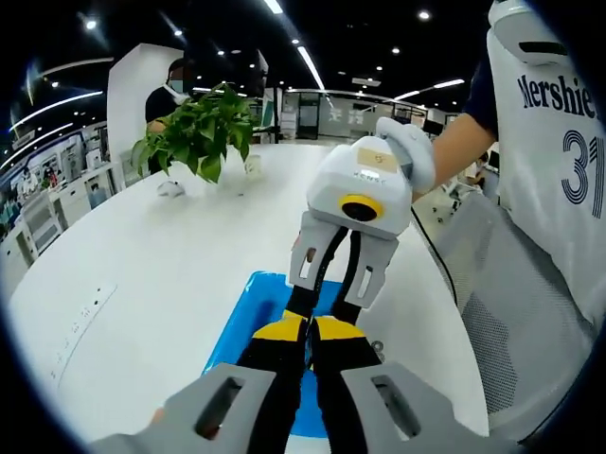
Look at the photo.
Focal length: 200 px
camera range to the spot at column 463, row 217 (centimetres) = 31
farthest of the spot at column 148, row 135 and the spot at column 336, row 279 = spot at column 148, row 135
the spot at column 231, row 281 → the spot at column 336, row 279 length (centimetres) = 16
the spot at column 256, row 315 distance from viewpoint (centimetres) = 22
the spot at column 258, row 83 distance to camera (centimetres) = 137
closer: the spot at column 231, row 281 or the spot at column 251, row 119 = spot at column 231, row 281
